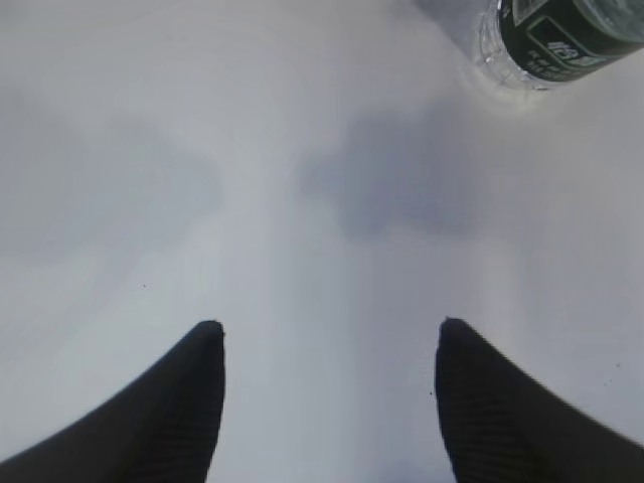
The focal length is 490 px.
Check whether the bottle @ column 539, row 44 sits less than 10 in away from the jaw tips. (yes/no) Yes
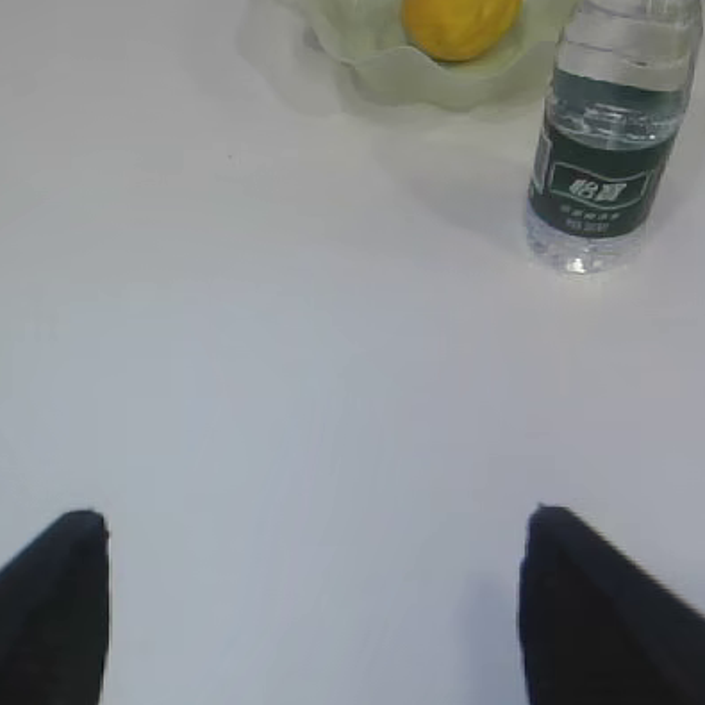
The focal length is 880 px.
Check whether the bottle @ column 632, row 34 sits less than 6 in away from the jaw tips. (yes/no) No
